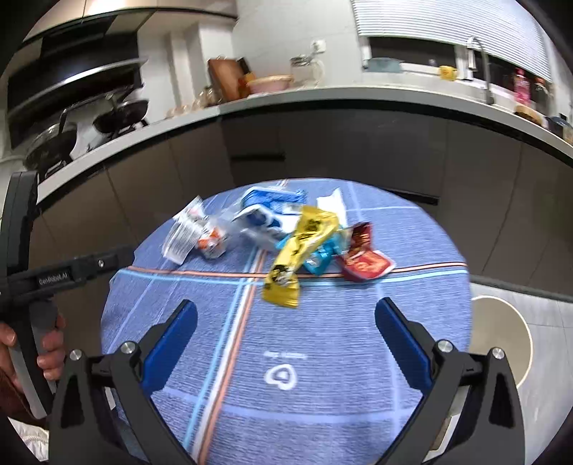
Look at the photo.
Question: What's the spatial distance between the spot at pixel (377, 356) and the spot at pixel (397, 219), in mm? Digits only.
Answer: 239

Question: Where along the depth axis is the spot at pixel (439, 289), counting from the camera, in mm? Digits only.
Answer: 206

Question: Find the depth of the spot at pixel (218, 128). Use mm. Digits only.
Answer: 1000

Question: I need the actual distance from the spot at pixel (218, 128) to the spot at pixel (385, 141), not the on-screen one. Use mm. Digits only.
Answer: 803

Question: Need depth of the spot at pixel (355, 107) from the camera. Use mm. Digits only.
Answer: 669

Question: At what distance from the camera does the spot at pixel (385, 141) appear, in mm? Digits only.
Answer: 689

